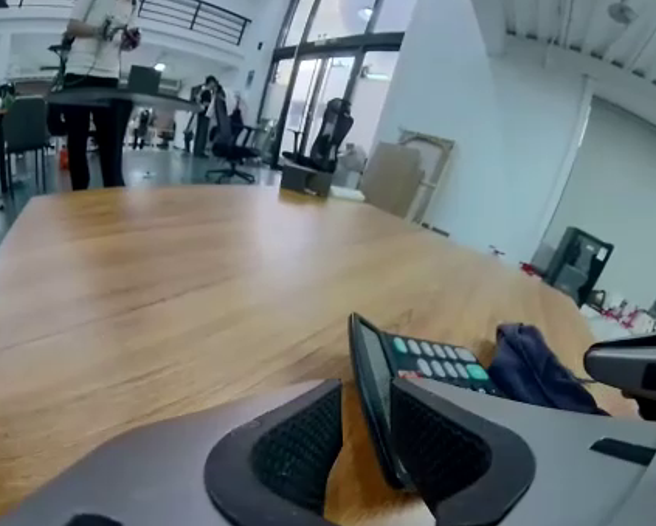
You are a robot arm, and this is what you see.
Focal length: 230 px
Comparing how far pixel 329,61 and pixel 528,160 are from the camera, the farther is pixel 329,61.
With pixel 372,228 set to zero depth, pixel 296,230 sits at -0.14m.
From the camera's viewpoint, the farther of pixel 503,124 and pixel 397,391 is pixel 503,124.
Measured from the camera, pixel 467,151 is 2.21m away.
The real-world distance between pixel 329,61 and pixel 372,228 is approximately 4.58m.
